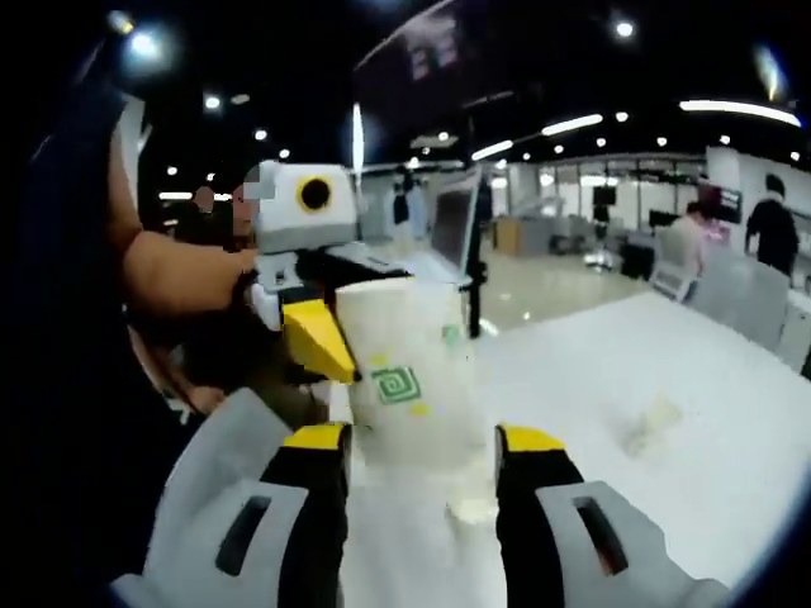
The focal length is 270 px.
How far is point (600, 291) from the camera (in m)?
3.100
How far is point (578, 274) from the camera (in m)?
3.846
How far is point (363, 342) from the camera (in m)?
0.096
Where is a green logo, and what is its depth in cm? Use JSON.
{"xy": [398, 385], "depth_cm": 9.5}
